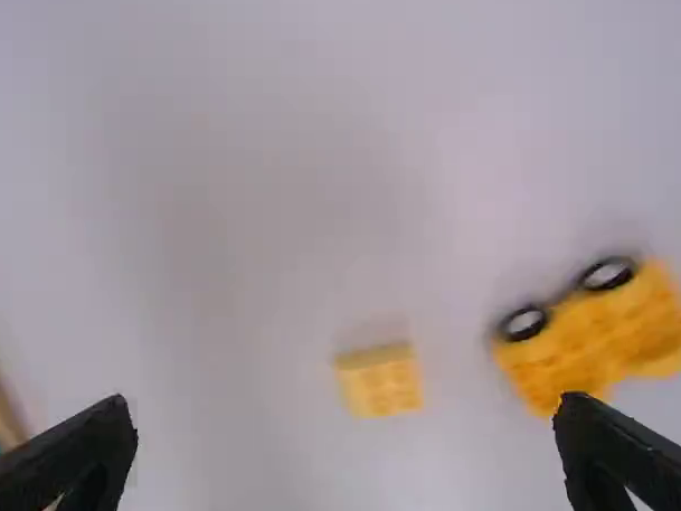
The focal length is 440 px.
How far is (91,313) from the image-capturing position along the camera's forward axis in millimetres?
268

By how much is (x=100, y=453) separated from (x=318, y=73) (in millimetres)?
194

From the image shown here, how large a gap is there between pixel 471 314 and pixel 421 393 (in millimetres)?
56

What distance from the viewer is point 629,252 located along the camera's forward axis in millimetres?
229

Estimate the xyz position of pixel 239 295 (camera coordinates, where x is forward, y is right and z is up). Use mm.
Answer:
(256, -59, -24)

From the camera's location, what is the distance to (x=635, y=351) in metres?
0.219

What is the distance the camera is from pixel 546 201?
0.227 meters

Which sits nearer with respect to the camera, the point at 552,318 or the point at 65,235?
the point at 552,318

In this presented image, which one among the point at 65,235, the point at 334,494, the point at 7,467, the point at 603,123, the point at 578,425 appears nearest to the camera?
the point at 7,467

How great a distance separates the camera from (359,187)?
23.4 centimetres

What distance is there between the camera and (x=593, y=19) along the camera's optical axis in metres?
0.205

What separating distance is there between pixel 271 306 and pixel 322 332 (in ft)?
0.110

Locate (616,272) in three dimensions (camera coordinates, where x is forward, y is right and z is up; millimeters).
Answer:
(232, 149, -9)

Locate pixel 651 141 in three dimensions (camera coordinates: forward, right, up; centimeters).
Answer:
(21.5, 15.5, 5.7)

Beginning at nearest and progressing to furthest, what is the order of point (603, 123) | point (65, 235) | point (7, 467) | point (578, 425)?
point (7, 467) < point (578, 425) < point (603, 123) < point (65, 235)

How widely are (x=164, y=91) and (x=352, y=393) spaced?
0.650 ft

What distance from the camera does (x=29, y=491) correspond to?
0.212ft

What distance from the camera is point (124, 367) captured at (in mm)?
275

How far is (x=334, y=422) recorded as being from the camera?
0.270 meters

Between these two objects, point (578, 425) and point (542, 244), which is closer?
point (578, 425)

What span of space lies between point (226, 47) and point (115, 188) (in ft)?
0.328

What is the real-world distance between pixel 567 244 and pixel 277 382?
0.604 ft

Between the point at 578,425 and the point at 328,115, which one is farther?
the point at 328,115
